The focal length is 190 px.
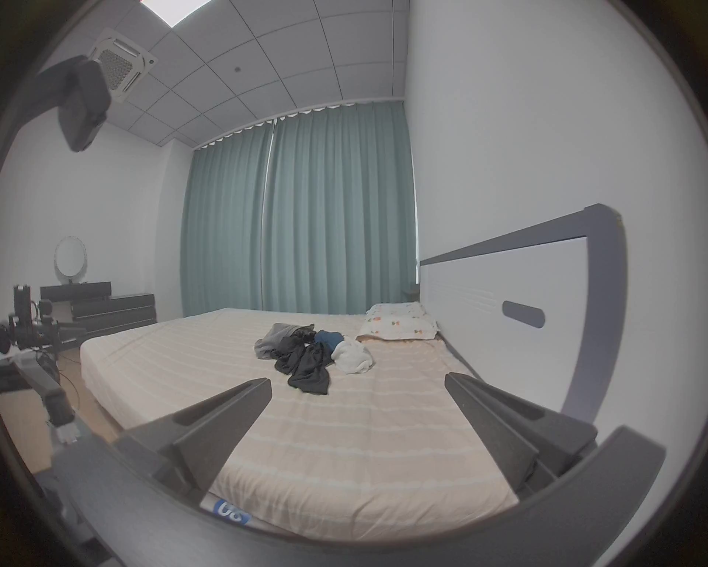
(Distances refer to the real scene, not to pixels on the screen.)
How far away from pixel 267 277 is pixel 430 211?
1.795 metres

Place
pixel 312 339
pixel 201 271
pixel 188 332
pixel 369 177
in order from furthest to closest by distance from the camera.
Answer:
pixel 201 271, pixel 369 177, pixel 188 332, pixel 312 339

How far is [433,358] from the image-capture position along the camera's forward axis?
0.721 metres

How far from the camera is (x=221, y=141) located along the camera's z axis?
213.3 centimetres

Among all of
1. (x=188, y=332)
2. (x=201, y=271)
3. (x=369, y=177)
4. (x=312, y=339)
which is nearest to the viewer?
(x=312, y=339)

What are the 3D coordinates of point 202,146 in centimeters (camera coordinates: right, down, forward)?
(-249.7, -226.1, 218.3)

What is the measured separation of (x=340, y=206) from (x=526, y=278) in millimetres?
1854

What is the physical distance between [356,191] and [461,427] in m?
2.036

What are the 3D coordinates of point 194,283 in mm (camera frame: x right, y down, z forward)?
(-2332, -10, 2290)

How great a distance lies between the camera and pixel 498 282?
1.443ft

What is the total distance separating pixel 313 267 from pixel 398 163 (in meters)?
1.444

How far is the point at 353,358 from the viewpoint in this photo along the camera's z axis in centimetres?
66.5

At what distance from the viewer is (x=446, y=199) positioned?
87.0 cm

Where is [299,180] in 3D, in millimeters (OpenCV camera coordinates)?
(-613, -1178, 1967)

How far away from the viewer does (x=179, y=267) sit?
7.613ft

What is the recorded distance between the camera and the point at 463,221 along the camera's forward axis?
0.681 meters

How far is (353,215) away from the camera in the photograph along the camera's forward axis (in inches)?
75.21

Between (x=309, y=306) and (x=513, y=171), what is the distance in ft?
6.417

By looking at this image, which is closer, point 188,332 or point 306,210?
point 188,332

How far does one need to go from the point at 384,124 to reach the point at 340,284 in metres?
1.922

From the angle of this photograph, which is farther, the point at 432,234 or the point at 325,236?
the point at 325,236

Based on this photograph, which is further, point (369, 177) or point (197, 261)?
point (197, 261)

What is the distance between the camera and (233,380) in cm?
55.4
